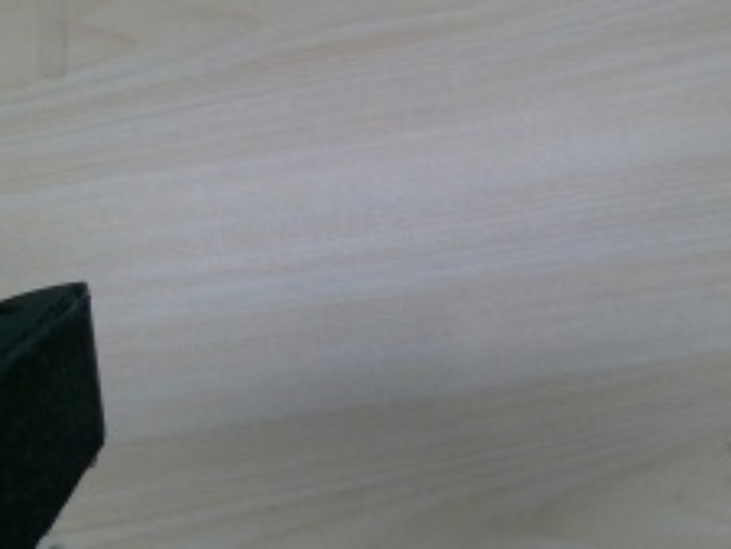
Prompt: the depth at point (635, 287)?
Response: It's roughly 202 millimetres from the lens.

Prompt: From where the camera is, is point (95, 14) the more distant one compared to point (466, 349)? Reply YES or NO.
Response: YES

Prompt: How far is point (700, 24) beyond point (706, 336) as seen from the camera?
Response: Point (700, 24) is 33 millimetres farther back.

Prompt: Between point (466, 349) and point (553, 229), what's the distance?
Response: Estimated: 45 millimetres.

